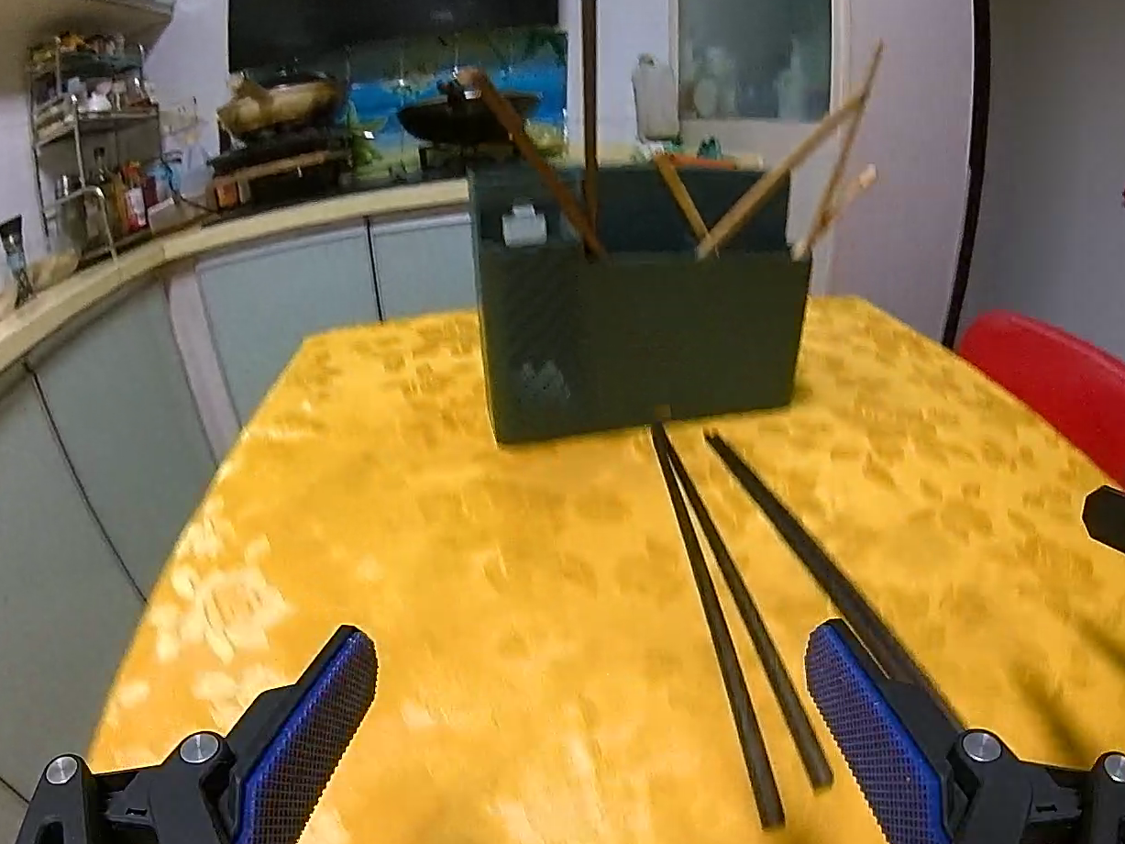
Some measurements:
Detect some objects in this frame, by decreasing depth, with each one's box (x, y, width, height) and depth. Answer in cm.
1. gas stove: [419, 141, 101, 37]; 109.3 cm
2. black wok: [398, 83, 142, 65]; 92.7 cm
3. dark green box: [472, 166, 339, 278]; 31.5 cm
4. wooden chopstick: [696, 94, 166, 167]; 28.9 cm
5. wooden chopstick: [459, 68, 148, 190]; 21.0 cm
6. black chopstick: [705, 432, 259, 298]; 20.5 cm
7. black chopstick: [653, 426, 181, 365]; 16.4 cm
8. black chopstick: [652, 424, 133, 405]; 16.2 cm

